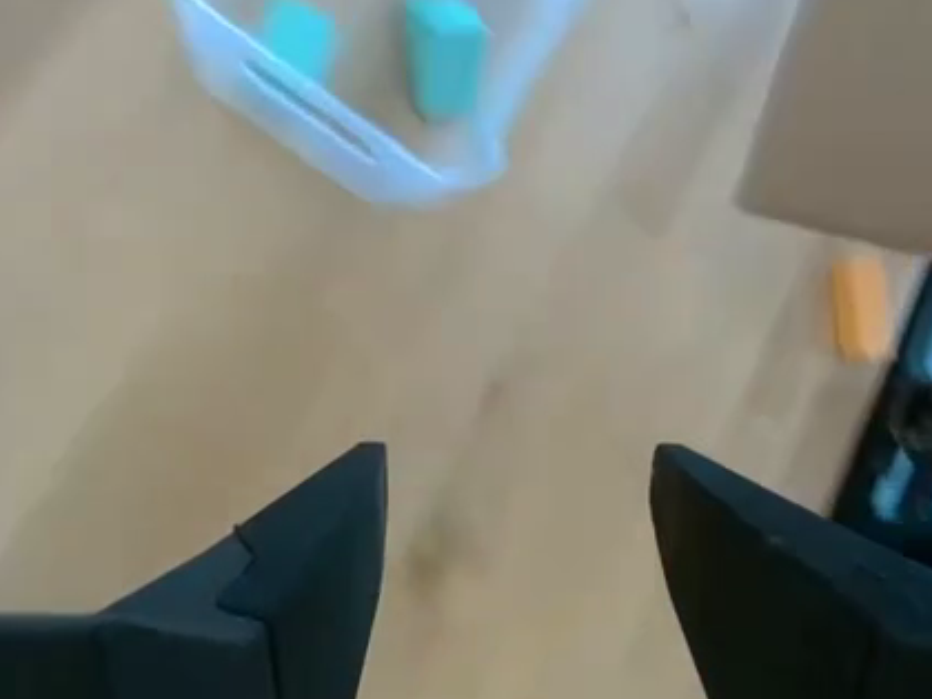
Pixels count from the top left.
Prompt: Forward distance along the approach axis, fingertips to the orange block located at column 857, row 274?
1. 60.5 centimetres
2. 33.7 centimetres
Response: 2

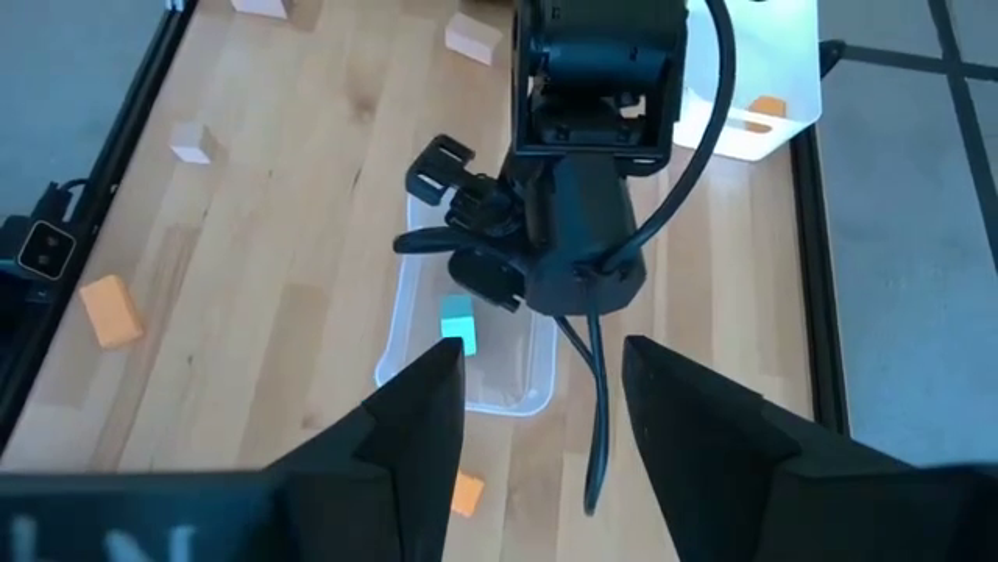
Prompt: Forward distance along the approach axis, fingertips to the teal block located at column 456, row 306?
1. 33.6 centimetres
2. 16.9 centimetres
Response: 1

